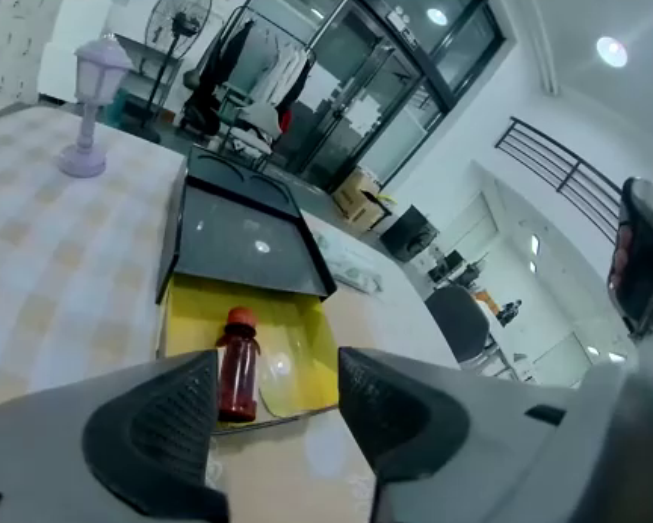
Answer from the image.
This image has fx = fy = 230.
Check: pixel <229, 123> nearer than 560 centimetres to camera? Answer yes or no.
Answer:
Yes
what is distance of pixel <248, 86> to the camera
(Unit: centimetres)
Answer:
Approximately 232.5 centimetres.
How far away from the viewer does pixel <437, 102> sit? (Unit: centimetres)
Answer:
362.4 centimetres or so.
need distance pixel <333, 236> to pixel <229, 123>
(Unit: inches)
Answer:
They're about 113.8 inches apart.
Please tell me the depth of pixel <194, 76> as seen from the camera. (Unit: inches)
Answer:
66.9 inches, roughly.
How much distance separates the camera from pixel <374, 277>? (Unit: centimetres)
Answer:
Close to 53.2 centimetres.
